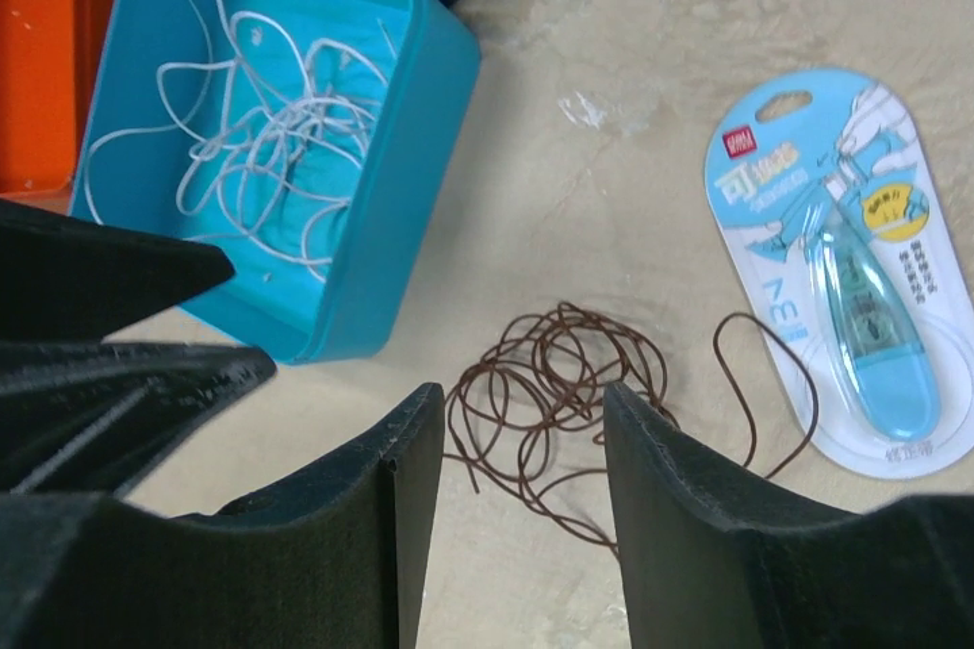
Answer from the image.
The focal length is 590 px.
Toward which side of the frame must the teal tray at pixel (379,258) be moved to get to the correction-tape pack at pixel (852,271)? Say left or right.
right
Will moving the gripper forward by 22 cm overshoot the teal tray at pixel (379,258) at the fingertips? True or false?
true
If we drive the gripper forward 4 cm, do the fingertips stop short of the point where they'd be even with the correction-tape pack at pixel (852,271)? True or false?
true
